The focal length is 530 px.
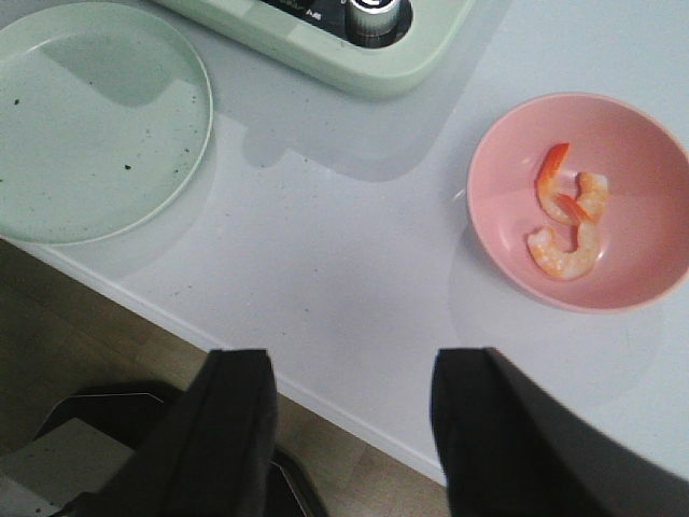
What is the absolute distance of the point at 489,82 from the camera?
0.396 m

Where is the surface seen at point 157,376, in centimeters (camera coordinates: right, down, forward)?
(-37.5, 26.6, 108.9)

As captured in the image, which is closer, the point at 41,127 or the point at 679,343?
the point at 679,343

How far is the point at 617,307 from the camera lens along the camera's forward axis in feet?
0.945

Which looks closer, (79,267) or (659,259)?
(659,259)

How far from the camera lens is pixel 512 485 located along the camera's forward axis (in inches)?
3.04

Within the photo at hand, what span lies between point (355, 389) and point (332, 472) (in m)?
0.802

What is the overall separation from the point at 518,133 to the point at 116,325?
1002mm

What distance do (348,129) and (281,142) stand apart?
49mm

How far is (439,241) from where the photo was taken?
359 millimetres

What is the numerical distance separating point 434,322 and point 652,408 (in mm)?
140

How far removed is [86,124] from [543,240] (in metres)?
0.322

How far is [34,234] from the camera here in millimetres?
351

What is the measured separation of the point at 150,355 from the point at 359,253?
2.876 feet

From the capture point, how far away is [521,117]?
12.86 inches

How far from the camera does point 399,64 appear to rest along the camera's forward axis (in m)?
0.331

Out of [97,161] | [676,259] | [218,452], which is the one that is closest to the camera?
[218,452]

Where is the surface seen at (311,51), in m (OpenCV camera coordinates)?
(-0.019, -0.123, 0.335)

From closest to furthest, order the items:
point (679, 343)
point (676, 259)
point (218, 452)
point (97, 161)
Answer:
point (218, 452) → point (676, 259) → point (679, 343) → point (97, 161)

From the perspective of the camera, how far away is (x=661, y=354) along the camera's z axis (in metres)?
0.336

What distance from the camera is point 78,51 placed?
395mm

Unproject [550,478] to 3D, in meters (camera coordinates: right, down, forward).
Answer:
(0.030, 0.033, 0.076)

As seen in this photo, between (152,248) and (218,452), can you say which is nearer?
(218,452)
